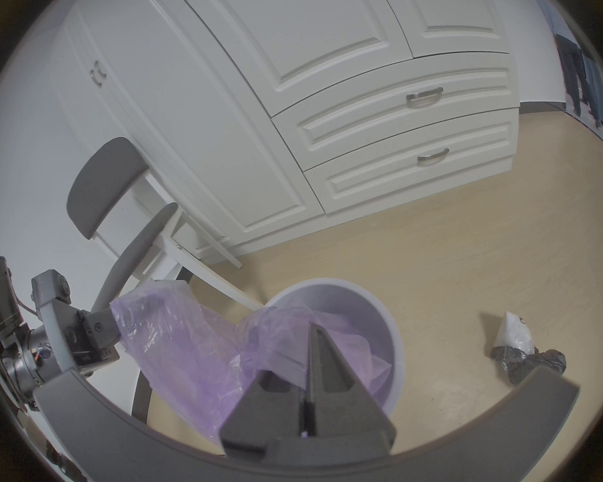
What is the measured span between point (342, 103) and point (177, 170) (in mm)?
579

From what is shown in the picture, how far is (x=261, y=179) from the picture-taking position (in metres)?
0.531

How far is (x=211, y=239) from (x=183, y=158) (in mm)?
344

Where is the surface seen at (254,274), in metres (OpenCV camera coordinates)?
(-0.208, 0.146, 0.733)

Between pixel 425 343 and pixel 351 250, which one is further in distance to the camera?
pixel 351 250

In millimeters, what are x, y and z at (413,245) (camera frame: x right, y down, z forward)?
(332, 14, 451)

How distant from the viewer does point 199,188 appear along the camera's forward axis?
565mm

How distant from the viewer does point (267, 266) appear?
28.36 inches

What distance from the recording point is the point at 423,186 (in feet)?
1.635

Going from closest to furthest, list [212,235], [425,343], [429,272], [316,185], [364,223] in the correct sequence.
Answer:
[425,343] < [429,272] < [316,185] < [364,223] < [212,235]

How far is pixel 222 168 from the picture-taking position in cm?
50.3

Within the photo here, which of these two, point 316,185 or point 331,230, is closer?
point 316,185

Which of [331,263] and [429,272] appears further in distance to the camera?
[331,263]

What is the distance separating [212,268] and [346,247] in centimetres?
80.6

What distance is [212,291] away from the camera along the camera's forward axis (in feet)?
2.656

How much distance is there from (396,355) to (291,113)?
0.517 meters

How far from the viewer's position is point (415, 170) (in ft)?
1.482

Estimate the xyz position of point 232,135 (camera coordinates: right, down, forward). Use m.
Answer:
(-0.199, -0.305, 0.422)

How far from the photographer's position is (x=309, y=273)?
1.927 ft

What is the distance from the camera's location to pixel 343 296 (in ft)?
0.817

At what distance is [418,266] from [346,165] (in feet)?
1.163

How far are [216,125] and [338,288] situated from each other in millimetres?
524

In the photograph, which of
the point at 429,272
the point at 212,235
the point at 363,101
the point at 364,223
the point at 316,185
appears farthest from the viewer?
the point at 212,235
